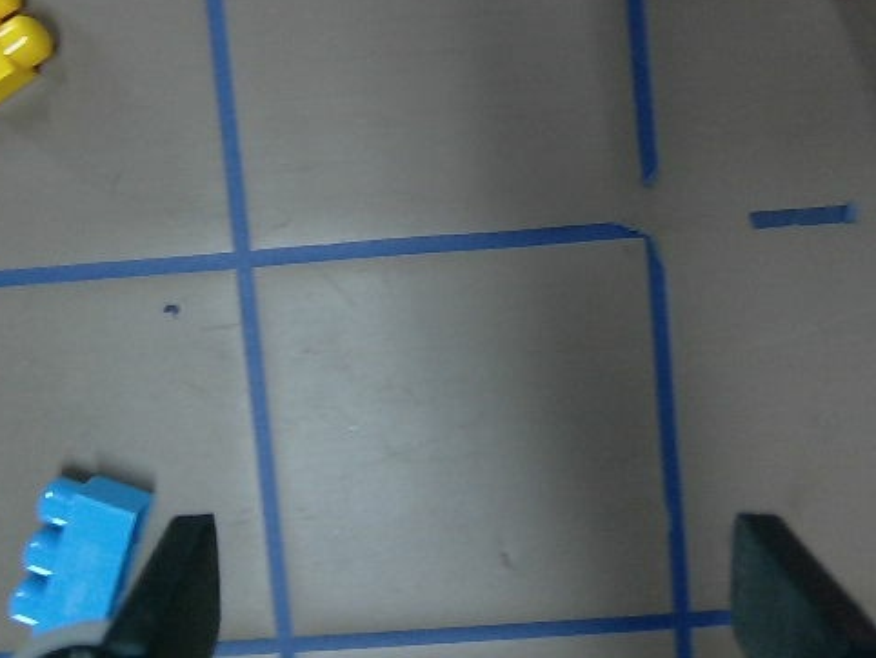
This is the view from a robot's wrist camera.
0.48 meters forward along the gripper axis — would that still leave it short of the blue block seen at (77, 557)? Yes or no?
No.
In the wrist camera image, what side-to-side and up-down translation aligns the tool tip with the blue block seen at (77, 557) (metres)?
Left: 0.211 meters, down: 0.171 meters.
